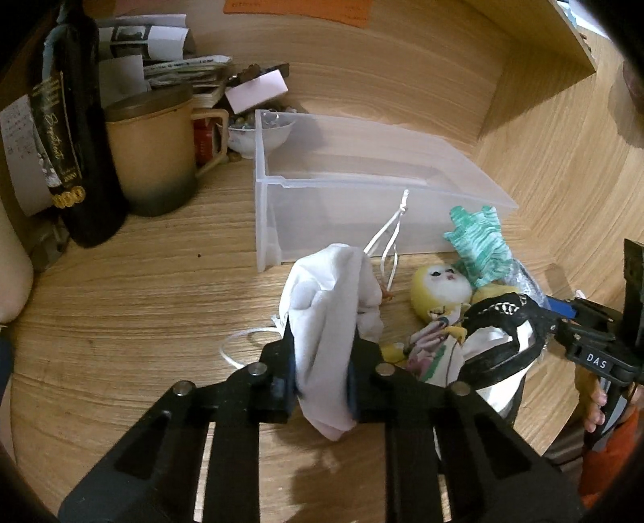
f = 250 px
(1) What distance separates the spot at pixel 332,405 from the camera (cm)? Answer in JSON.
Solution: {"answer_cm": 7.6}
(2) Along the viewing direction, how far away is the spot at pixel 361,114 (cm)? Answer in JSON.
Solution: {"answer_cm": 35.8}
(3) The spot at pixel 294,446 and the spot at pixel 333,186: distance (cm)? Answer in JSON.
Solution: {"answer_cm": 14.5}
